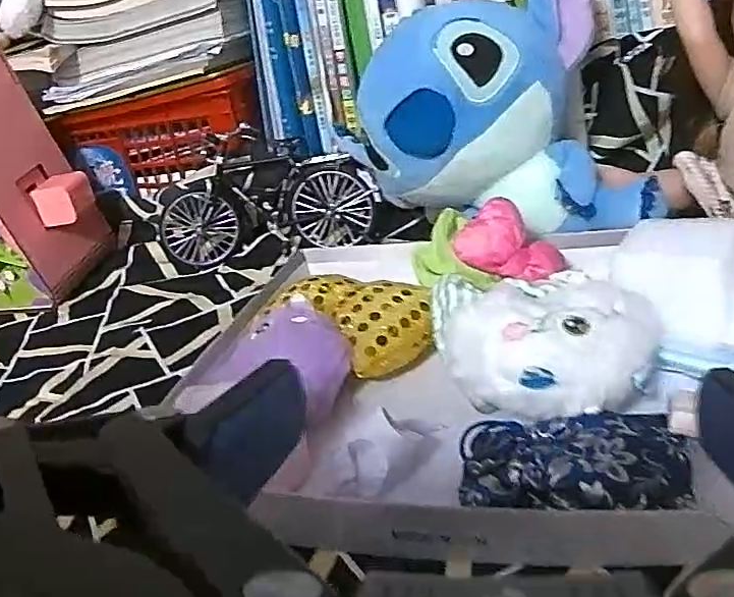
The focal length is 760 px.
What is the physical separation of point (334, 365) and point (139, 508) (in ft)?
0.956

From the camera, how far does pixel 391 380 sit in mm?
404

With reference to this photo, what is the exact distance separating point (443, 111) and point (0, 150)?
392mm

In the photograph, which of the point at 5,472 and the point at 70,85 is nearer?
the point at 5,472

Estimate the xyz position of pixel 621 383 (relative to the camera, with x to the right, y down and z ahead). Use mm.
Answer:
(101, 36, 294)

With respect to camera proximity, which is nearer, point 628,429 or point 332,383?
point 628,429

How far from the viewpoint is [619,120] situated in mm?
510

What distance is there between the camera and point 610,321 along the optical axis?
0.302m

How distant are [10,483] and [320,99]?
1.760 ft

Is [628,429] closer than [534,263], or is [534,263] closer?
[628,429]

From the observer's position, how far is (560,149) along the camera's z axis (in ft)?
1.501

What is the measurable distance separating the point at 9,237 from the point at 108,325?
0.408 feet

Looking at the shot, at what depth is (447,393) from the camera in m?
0.384

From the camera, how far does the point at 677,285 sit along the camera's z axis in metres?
0.360

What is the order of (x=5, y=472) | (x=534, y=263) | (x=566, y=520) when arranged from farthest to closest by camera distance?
1. (x=534, y=263)
2. (x=566, y=520)
3. (x=5, y=472)

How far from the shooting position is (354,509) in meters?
0.287

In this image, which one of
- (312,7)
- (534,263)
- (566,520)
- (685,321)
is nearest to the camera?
(566,520)

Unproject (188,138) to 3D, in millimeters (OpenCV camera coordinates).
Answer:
(-155, -132, 628)

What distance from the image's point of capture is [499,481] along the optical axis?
0.284m

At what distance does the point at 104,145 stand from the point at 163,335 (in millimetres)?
248

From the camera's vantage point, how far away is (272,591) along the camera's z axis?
0.068m

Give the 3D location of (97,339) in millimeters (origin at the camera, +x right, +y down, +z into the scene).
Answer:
(-198, 34, 531)

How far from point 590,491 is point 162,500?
21.6 centimetres
